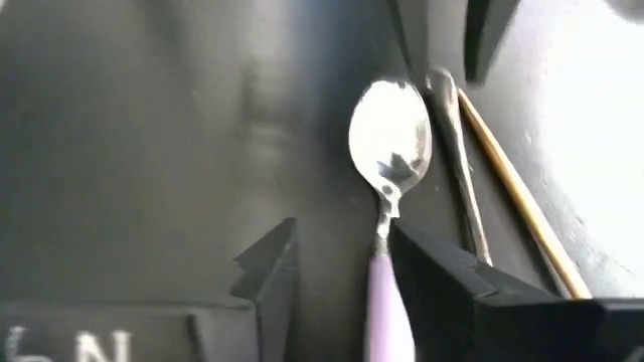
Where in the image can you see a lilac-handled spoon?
(387, 210)

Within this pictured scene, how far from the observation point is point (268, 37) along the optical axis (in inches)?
7.21

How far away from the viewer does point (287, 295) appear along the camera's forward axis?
0.08m

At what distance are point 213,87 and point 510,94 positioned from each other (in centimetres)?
15.5

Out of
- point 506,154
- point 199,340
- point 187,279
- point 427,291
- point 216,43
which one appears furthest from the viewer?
point 216,43

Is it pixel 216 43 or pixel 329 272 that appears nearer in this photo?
pixel 329 272

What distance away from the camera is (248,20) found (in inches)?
7.41

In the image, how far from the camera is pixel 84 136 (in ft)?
0.48

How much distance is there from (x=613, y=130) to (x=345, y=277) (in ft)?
0.53

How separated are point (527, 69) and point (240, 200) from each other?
6.73 inches

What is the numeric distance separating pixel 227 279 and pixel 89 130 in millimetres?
129

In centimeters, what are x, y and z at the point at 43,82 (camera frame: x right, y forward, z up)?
(-13.6, 15.9, 4.8)

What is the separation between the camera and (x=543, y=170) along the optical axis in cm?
15.6

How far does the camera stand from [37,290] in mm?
119

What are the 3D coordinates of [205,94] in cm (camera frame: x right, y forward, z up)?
(-5.8, 16.3, 4.3)

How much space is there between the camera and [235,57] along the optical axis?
6.88 inches

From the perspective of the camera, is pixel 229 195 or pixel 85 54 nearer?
pixel 229 195

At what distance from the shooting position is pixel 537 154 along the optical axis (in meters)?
0.16
